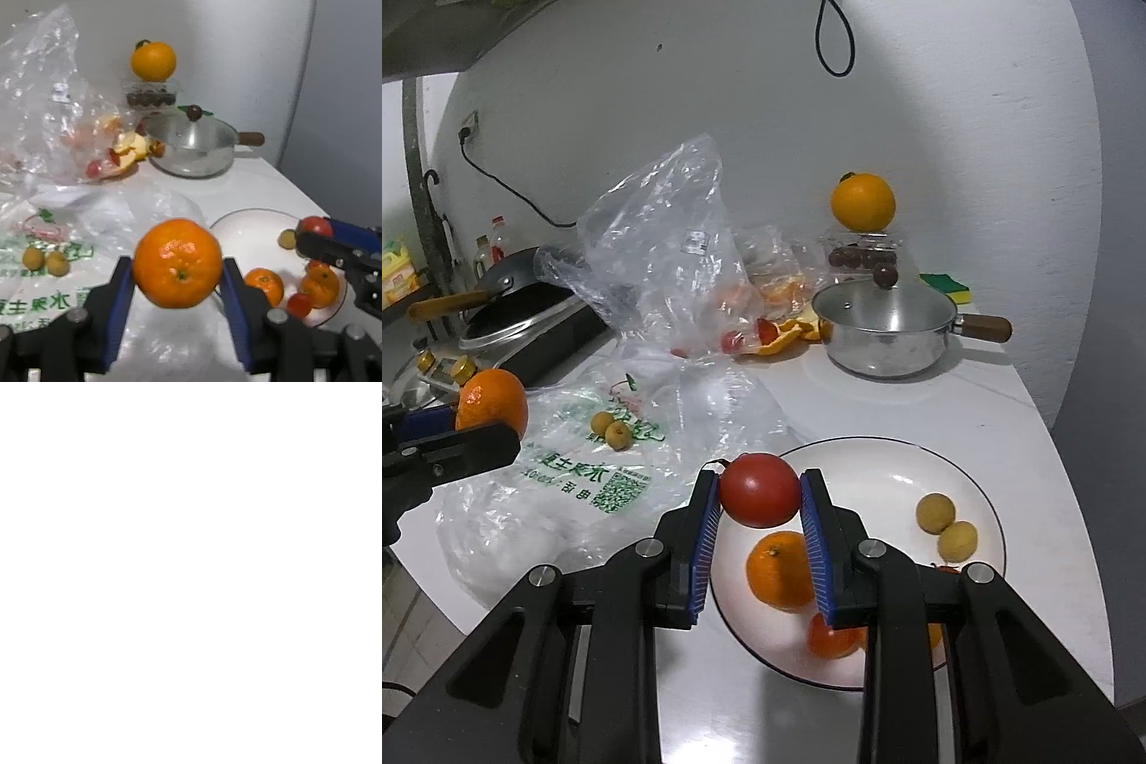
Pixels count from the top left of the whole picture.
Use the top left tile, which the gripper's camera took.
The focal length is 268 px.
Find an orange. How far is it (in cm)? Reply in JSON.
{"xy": [177, 263], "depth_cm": 10.3}
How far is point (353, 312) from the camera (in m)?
0.25
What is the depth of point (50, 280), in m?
0.26
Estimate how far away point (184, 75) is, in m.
0.66
